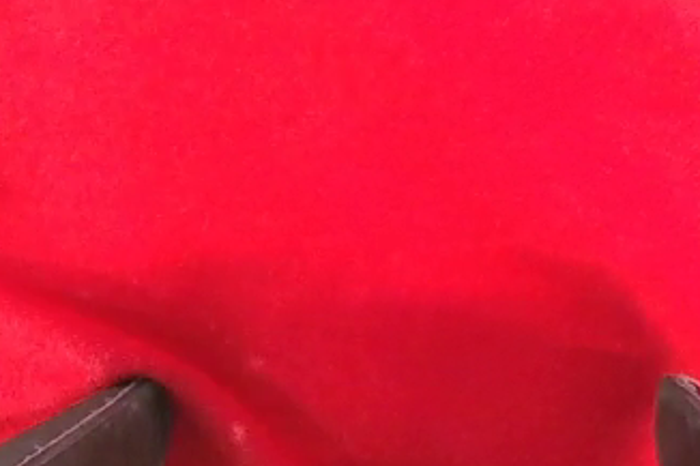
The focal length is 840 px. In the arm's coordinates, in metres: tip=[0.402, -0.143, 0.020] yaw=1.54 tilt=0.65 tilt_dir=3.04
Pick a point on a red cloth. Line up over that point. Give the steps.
Red cloth: at (400, 93)
Where the gripper would land: (407, 394)
Offset right in the image ≈ -0.002 m
Offset up in the image ≈ 0.052 m
Image right, in the arm's axes = (cos(yaw), sin(yaw)) = (cos(1.54), sin(1.54)) = (0.031, 1.000)
Image up, in the arm's axes = (-sin(yaw), cos(yaw)) = (-1.000, 0.031)
Move = offset right × image right + offset up × image up = -0.002 × (0.031, 1.000) + 0.052 × (-1.000, 0.031) = (-0.052, 0.000) m
New position = tip + move = (0.402, -0.143) + (-0.052, 0.000) = (0.350, -0.143) m
Distance to move = √((-0.052)² + 0.000²) = 0.052 m
Lined up before moving (within 0.02 m)? 0.052 ≥ 0.02, so no
